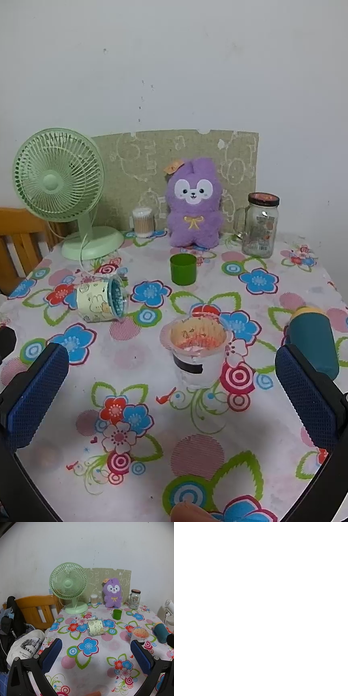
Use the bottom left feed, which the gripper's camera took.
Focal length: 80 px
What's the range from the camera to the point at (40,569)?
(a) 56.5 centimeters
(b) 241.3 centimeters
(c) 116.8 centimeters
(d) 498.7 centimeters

a

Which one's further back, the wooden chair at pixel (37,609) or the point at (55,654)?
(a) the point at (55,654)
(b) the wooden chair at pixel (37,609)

b

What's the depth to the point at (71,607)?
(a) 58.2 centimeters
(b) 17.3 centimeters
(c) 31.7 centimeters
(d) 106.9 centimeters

a

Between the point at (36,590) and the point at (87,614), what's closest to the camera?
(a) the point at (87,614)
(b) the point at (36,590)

a

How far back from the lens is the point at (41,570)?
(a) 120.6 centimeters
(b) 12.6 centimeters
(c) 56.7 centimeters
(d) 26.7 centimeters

c

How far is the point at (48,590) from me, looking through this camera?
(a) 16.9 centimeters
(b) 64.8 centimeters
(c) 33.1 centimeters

b

